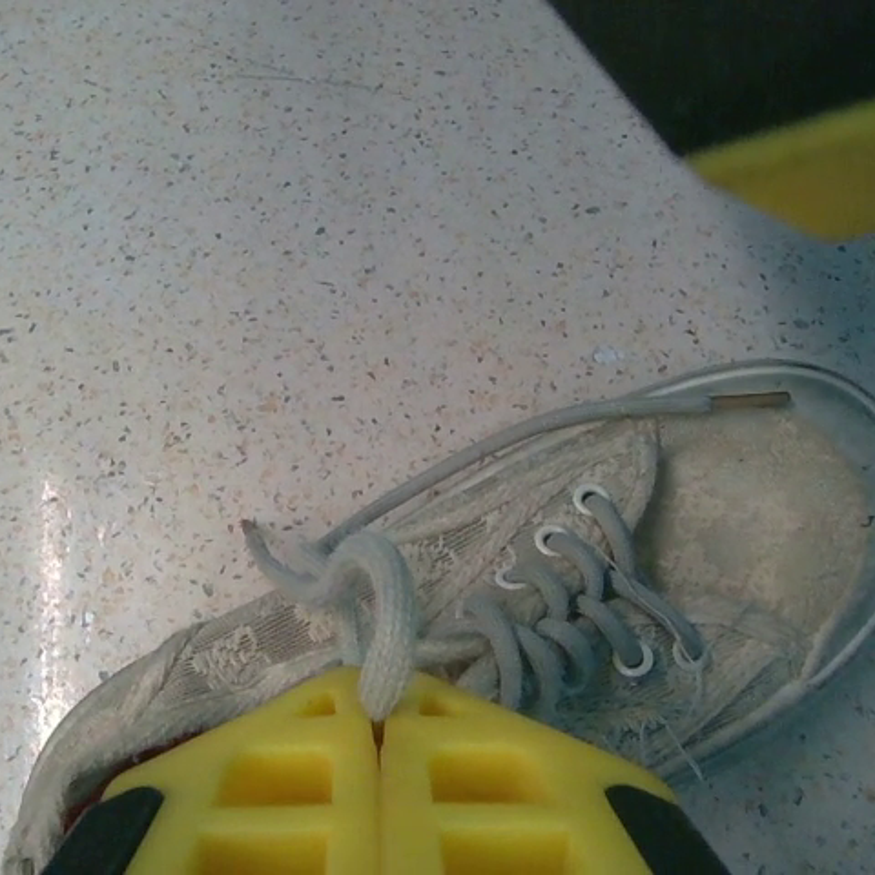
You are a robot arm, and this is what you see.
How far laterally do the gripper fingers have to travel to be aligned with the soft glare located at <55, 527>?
left: 106 mm
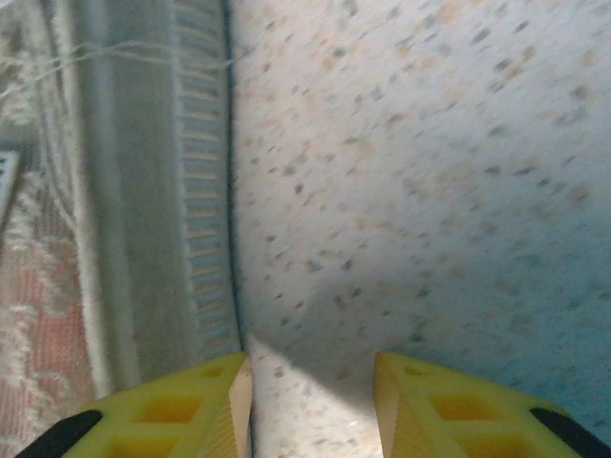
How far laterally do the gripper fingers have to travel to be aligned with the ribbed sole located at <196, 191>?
left: 32 mm
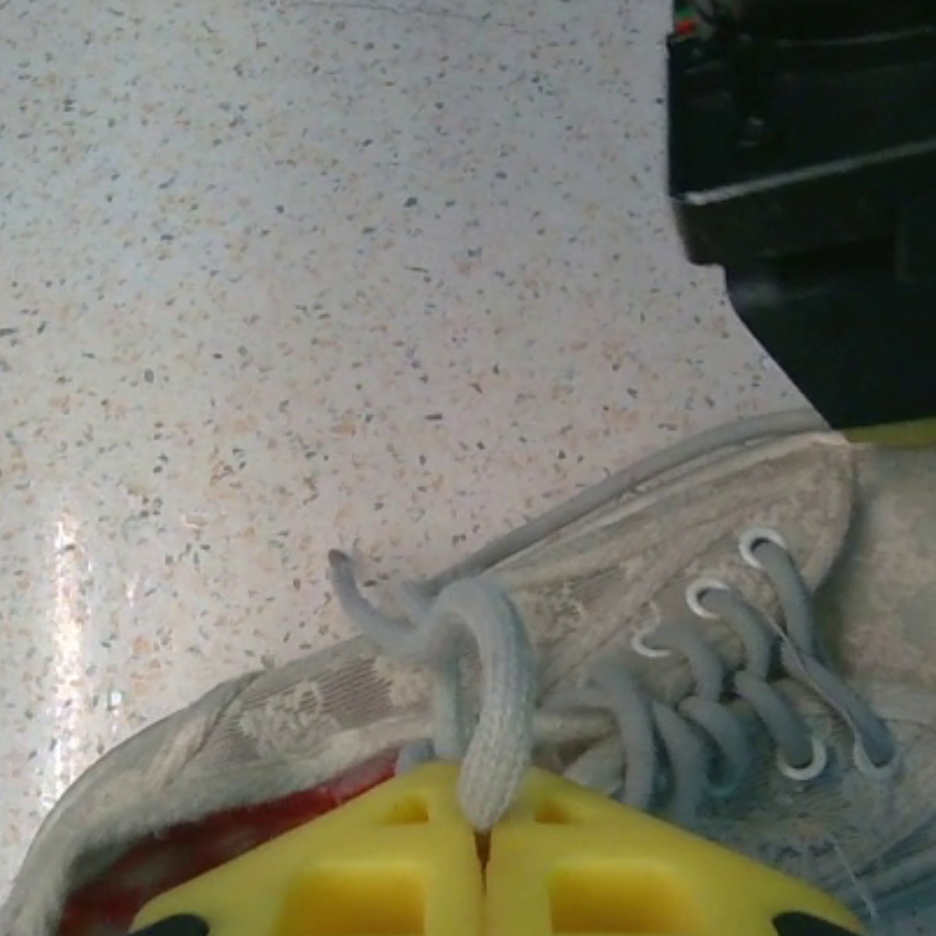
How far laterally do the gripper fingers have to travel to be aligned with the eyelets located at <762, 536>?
right: 56 mm
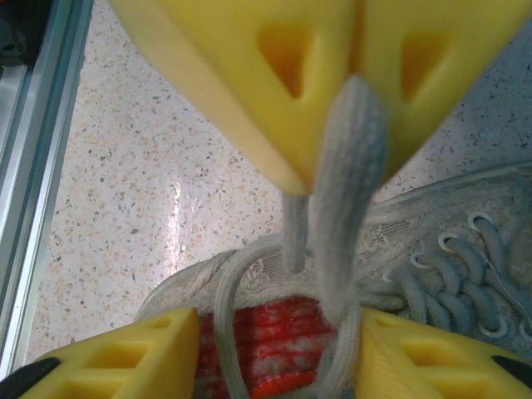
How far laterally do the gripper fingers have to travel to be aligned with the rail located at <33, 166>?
left: 177 mm
